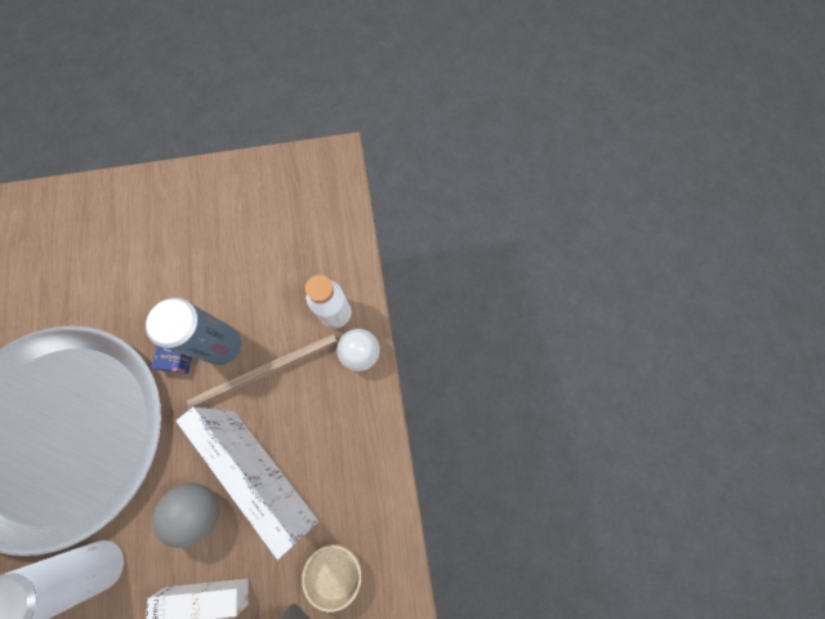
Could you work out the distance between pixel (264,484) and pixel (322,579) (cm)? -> About 14.1 cm.
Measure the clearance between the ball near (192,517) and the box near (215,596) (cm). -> About 4.6 cm.
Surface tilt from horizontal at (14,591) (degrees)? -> About 0°.
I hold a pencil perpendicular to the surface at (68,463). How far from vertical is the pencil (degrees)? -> About 0°.
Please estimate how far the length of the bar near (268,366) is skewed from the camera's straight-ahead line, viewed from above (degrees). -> About 65°.
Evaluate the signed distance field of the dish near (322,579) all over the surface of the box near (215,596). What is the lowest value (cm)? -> About 6.8 cm.
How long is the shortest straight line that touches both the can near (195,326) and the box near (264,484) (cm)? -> About 6.2 cm.
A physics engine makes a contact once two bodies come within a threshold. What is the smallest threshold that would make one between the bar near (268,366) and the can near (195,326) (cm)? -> About 2.6 cm.
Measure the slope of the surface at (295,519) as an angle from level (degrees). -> About 90°.
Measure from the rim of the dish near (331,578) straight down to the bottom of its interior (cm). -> About 1.9 cm.
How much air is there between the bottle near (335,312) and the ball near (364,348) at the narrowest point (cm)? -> About 1.8 cm.
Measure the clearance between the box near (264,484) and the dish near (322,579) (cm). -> About 2.2 cm.
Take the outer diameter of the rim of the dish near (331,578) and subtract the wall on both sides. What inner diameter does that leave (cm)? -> About 6.0 cm.
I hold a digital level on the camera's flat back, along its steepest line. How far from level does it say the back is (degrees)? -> About 15°.
